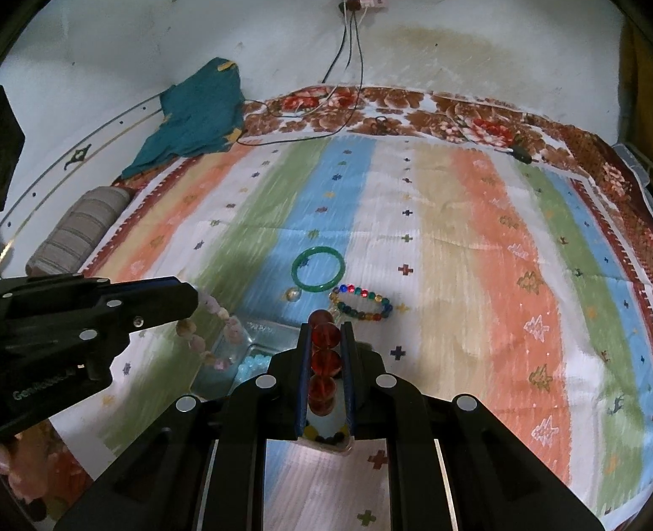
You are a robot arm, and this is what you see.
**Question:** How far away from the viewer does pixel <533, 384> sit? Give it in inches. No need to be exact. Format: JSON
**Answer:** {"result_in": 8}

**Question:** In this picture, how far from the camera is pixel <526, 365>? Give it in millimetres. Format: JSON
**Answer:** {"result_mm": 216}

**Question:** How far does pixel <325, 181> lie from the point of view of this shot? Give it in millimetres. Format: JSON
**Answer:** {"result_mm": 496}

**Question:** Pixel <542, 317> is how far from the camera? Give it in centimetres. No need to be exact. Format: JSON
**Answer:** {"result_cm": 25}

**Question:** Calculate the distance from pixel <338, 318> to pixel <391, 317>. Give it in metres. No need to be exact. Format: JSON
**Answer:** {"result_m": 0.06}

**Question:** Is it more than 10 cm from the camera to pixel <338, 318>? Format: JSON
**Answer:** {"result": true}

